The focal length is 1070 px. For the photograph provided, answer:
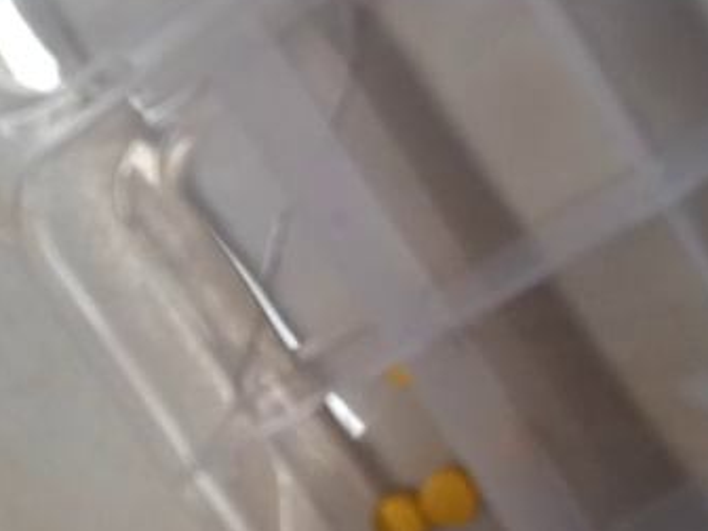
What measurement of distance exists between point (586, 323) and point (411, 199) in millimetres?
21

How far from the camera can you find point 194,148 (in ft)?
0.359

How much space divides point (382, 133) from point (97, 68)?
3.1 centimetres

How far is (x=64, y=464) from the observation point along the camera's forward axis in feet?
0.400

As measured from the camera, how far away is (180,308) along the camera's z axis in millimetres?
114

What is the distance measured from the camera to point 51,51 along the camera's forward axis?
11.1cm

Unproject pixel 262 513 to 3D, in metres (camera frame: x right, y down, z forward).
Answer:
(-0.010, 0.027, 0.117)

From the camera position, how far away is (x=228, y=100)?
0.353ft

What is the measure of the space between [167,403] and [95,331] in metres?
0.011

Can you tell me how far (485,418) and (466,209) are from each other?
0.071ft

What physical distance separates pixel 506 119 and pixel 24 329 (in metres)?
0.059

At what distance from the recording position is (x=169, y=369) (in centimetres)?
11.6

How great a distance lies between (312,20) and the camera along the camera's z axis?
10.4cm

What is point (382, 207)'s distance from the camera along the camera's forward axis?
0.349ft

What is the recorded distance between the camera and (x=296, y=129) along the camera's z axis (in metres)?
0.107

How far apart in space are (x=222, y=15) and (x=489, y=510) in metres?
0.058

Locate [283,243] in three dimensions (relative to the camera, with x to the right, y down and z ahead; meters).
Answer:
(-0.007, -0.002, 0.110)

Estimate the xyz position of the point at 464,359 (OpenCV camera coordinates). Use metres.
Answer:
(0.011, 0.009, 0.108)
